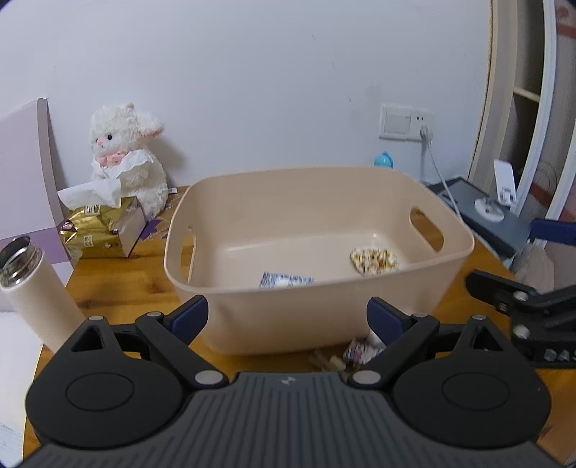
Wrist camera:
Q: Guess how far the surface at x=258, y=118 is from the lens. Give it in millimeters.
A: Looks like 529 millimeters.
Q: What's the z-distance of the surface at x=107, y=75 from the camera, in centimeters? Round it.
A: It's roughly 38 centimeters from the lens.
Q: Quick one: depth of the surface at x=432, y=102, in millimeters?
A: Maybe 578 millimeters.
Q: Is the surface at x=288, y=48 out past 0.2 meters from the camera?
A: Yes
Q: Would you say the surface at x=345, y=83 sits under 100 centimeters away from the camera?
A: Yes
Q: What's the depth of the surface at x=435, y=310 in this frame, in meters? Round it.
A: 0.30 meters, roughly.
